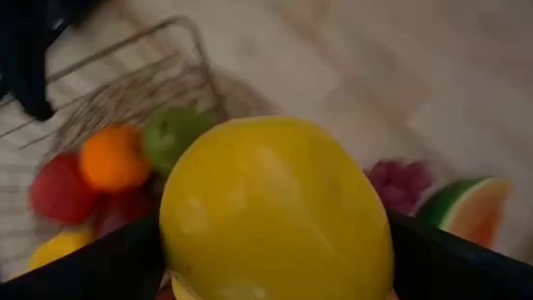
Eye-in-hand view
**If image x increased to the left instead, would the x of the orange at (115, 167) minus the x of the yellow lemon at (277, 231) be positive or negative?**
positive

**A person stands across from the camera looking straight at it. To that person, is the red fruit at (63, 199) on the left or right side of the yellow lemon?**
right

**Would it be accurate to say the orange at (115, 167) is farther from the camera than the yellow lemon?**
yes

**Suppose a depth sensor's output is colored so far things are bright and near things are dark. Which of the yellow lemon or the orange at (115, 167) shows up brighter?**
the orange

